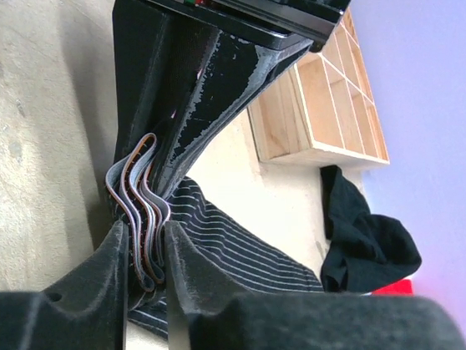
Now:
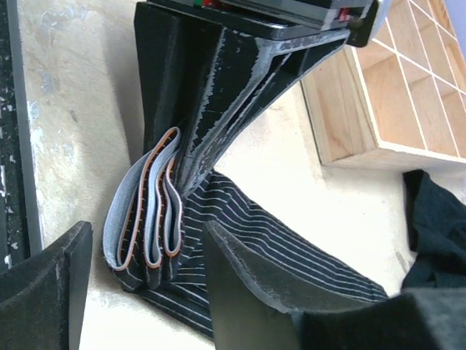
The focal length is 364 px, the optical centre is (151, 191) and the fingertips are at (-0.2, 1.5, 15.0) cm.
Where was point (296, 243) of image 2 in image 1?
[246, 240]
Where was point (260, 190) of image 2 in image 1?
[208, 188]
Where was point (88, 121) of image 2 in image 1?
[37, 116]
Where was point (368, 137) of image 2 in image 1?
[303, 137]
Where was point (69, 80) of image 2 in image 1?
[14, 66]
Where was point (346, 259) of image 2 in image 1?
[279, 252]
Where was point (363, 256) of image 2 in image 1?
[293, 246]
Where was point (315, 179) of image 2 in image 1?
[254, 175]
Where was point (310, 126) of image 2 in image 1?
[249, 124]
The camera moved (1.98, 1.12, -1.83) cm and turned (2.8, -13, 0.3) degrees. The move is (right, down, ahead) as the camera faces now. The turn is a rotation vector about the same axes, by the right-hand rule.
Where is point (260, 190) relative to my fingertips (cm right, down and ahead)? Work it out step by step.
In image 1: (208, 188)
Lens distortion: small
Without the rotation = (208, 188) rotated by (-2.8, 13, -0.3) degrees = (297, 206)
Parallax in x = 297 - 260 = 37 px
Pixels from centre = 297 - 151 = 146 px
Depth = (focal length × move right - pixels from centre × move ahead) / parallax = (364 × 1.98 - 146 × (-1.83)) / 37 = (720.72 - (-267.18)) / 37 = 987.9 / 37 = 26.7 cm
Right of the camera = (x - centre x) × depth / focal length = (260 - 151) × 26.7 / 364 = 8.0 cm
Down from the camera = (y - centre y) × depth / focal length = (190 - 191) × 26.7 / 364 = -0.1 cm
Offset = (right, down, depth) - fingertips = (8.0, -0.1, 26.7) - (-0.2, 1.5, 15.0) = (8.2, -1.6, 11.7) cm
Between the fingers? no
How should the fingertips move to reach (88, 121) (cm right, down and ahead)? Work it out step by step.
In image 1: (37, 116)
Lens distortion: small
Without the rotation = (37, 116) rotated by (-2.8, 13, -0.3) degrees = (123, 138)
Parallax in x = 123 - 88 = 35 px
Pixels from centre = 123 - 151 = -28 px
Depth = (focal length × move right - pixels from centre × move ahead) / parallax = (364 × 1.98 - (-28) × (-1.83)) / 35 = (720.72 - 51.24) / 35 = 669.48 / 35 = 19.1 cm
Right of the camera = (x - centre x) × depth / focal length = (88 - 151) × 19.1 / 364 = -3.3 cm
Down from the camera = (y - centre y) × depth / focal length = (121 - 191) × 19.1 / 364 = -3.7 cm
Offset = (right, down, depth) - fingertips = (-3.3, -3.7, 19.1) - (-0.2, 1.5, 15.0) = (-3.1, -5.2, 4.1) cm
Between the fingers? no
